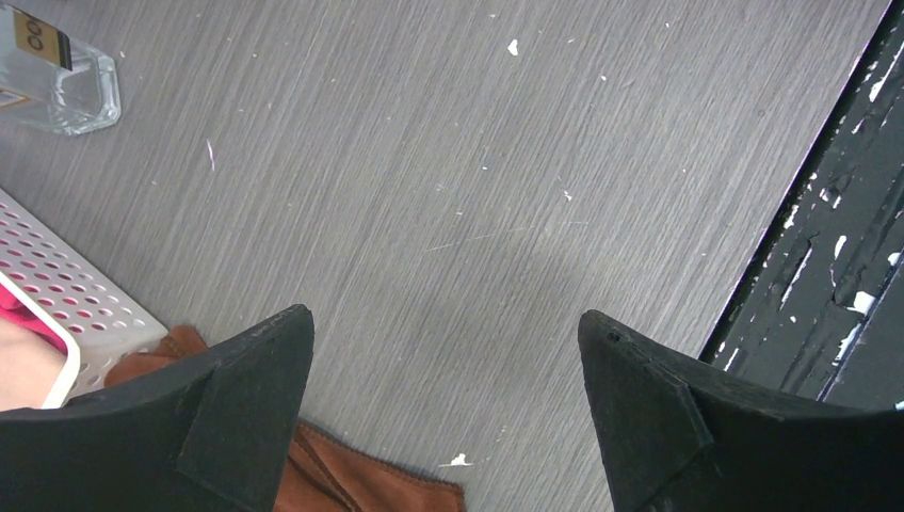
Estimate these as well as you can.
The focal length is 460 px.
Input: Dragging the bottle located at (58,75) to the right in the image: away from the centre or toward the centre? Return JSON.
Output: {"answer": "toward the centre"}
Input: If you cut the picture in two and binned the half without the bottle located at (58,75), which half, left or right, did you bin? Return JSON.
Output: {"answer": "right"}
